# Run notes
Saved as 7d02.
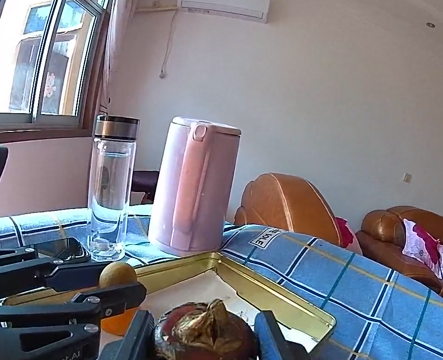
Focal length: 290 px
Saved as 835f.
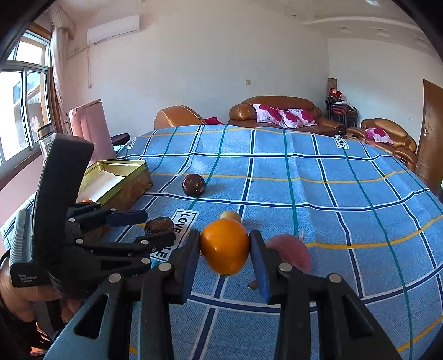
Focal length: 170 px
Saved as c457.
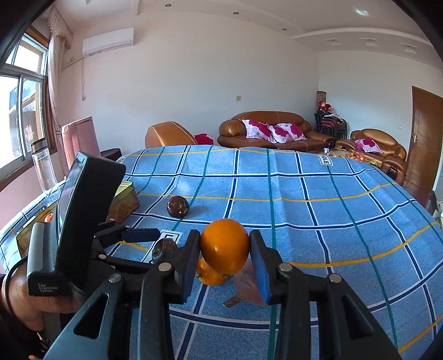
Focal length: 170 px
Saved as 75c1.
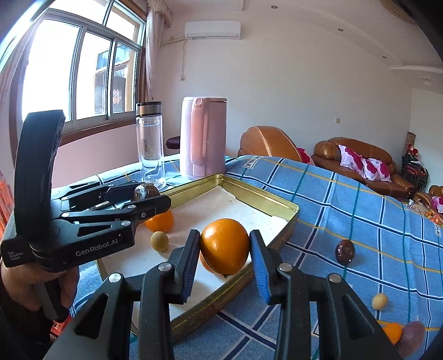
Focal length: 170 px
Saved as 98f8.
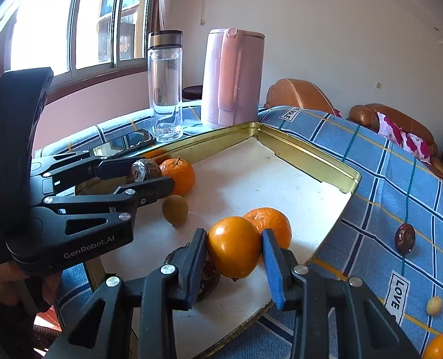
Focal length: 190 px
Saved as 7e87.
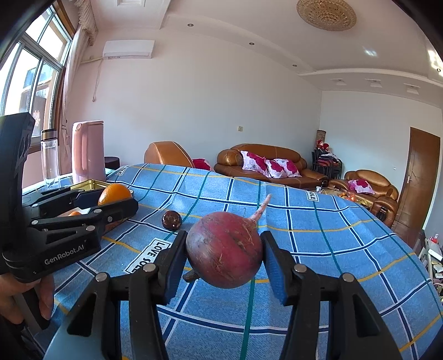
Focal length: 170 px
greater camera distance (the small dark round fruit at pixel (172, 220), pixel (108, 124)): pixel (108, 124)
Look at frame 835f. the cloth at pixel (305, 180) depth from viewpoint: 29 centimeters
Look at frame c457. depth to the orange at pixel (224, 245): 10 centimeters
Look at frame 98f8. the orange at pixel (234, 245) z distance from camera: 10 centimeters
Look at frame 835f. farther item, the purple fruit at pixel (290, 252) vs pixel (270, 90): pixel (270, 90)
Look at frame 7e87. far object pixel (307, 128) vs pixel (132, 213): pixel (307, 128)
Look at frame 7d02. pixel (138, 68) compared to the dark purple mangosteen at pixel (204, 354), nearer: the dark purple mangosteen at pixel (204, 354)
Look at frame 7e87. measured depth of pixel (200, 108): 250 centimeters
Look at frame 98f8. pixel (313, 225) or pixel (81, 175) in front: pixel (81, 175)
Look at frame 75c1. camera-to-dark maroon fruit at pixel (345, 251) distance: 20 centimeters
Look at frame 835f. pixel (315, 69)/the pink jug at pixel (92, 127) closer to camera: the pink jug at pixel (92, 127)
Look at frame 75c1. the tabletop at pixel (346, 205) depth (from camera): 32 centimeters
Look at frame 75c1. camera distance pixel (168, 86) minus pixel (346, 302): 205 centimeters
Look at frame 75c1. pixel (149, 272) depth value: 7 centimeters
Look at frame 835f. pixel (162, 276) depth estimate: 7 centimeters
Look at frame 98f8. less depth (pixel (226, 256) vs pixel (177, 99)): pixel (226, 256)
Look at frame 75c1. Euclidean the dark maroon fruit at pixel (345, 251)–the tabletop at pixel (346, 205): 16 centimeters
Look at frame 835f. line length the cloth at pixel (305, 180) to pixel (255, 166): 11 centimeters
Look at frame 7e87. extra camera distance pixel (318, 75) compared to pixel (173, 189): 233 centimeters
